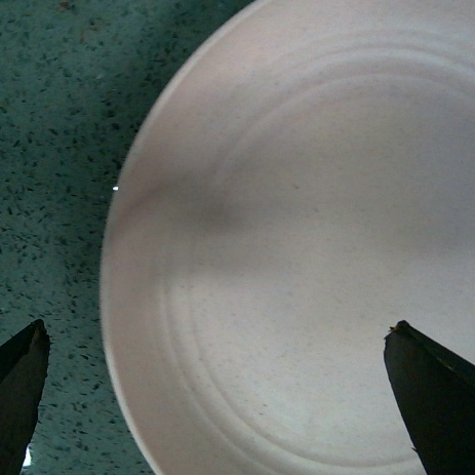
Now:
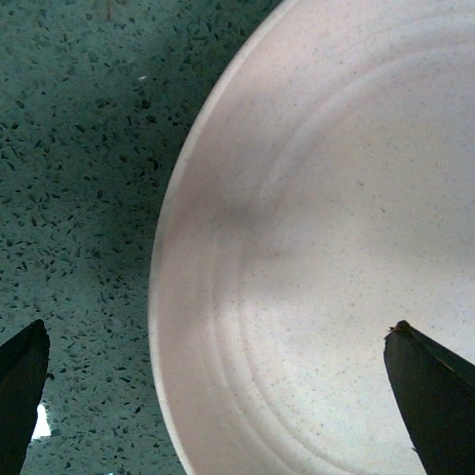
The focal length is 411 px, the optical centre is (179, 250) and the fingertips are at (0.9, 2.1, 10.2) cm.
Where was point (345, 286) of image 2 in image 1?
[283, 276]
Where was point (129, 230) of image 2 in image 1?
[93, 221]
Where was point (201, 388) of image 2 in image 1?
[152, 364]
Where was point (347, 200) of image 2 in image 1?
[284, 200]
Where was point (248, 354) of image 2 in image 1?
[197, 335]
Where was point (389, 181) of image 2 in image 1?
[321, 185]
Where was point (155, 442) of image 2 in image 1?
[111, 418]
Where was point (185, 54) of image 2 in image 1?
[146, 73]
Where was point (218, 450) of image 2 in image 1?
[166, 423]
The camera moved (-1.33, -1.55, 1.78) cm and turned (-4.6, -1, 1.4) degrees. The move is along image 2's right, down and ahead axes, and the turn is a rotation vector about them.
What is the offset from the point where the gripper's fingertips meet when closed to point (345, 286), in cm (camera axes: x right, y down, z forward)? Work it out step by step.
Same point in image 1: (283, 276)
Lens distortion: small
With the camera's turn undone = (283, 276) rotated by (4.6, 1, -1.4) degrees = (291, 240)
Parallax in x = 291 - 345 = -54 px
Pixels from centre = 291 - 179 = 112 px
Depth = (focal length * move right - pixels from centre * move ahead) / parallax = (411 * (-1.33) - 112 * 1.78) / (-54) = (-546.63 - 199.36) / (-54) = -745.99 / (-54) = 13.8 cm
Right of the camera = (x - centre x) * depth / focal length = (345 - 179) * 13.8 / 411 = 5.6 cm
Down from the camera = (y - centre y) * depth / focal length = (286 - 250) * 13.8 / 411 = 1.2 cm
From the fingertips = (right, down, depth) - fingertips = (5.6, 1.2, 13.8) - (0.9, 2.1, 10.2) = (4.7, -0.9, 3.6) cm
Between the fingers? no
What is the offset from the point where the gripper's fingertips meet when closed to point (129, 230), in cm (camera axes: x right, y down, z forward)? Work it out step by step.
Same point in image 1: (93, 221)
Lens distortion: small
With the camera's turn undone = (93, 221) rotated by (4.6, 1, -1.4) degrees = (99, 190)
Parallax in y = 190 - 230 = -40 px
Pixels from centre = 190 - 250 = -60 px
Depth = (focal length * move down - pixels from centre * move ahead) / parallax = (411 * (-1.55) - (-60) * 1.78) / (-40) = (-637.05 - (-106.8)) / (-40) = -530.25 / (-40) = 13.3 cm
Right of the camera = (x - centre x) * depth / focal length = (129 - 179) * 13.3 / 411 = -1.6 cm
Down from the camera = (y - centre y) * depth / focal length = (230 - 250) * 13.3 / 411 = -0.6 cm
From the fingertips = (right, down, depth) - fingertips = (-1.6, -0.6, 13.3) - (0.9, 2.1, 10.2) = (-2.5, -2.7, 3.1) cm
Between the fingers? no
